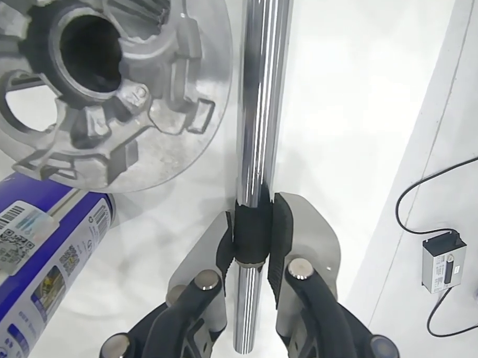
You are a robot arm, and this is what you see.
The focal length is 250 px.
The real-world width of the small grey adapter is close to 14.4 centimetres.
The small grey adapter appears at a camera distance of 86.1 centimetres.
